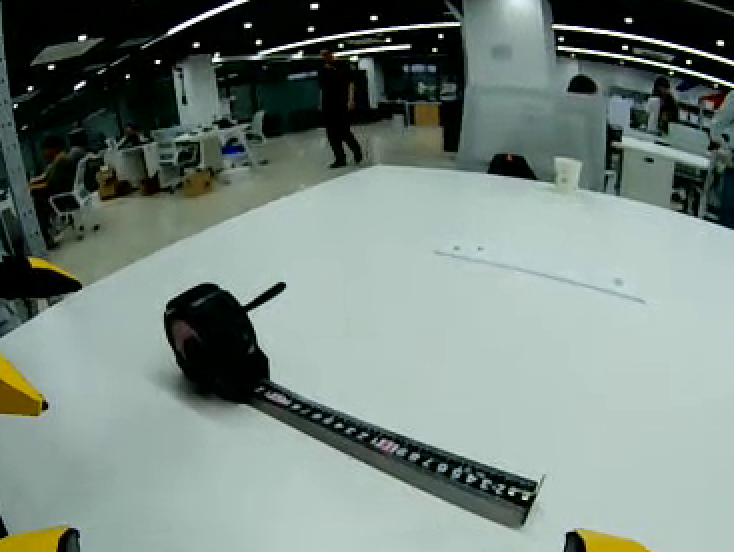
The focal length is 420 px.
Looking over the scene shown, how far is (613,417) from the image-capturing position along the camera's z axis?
27.9 centimetres

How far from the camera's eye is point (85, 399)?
32.3 cm

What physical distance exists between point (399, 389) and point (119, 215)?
4.546m

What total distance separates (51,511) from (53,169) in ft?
14.480

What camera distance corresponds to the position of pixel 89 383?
0.345 m

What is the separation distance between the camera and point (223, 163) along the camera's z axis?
178.88 inches

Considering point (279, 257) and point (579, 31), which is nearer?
point (279, 257)

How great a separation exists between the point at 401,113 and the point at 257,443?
5.860m

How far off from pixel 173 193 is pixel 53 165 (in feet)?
4.756

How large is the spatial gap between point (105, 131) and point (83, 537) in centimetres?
646.5

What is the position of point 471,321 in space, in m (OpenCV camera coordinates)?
(0.104, 0.043, 0.414)

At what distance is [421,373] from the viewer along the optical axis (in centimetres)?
34.4

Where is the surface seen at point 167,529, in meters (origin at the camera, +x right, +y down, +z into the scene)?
(-0.121, 0.154, 0.205)

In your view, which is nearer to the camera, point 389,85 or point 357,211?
point 357,211

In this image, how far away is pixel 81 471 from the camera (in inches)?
9.53

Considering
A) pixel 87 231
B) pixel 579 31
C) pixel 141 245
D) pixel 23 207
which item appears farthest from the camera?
pixel 579 31

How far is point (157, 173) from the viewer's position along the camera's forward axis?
14.621ft

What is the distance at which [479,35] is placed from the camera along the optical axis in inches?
180.03

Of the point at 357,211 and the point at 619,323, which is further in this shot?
the point at 357,211

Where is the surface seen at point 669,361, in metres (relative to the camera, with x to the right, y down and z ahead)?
(0.301, 0.072, 0.336)

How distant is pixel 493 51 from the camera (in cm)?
459.4

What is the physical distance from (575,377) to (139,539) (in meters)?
0.354

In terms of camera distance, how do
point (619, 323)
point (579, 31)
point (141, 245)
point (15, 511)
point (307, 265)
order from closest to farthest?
point (15, 511) → point (619, 323) → point (307, 265) → point (141, 245) → point (579, 31)
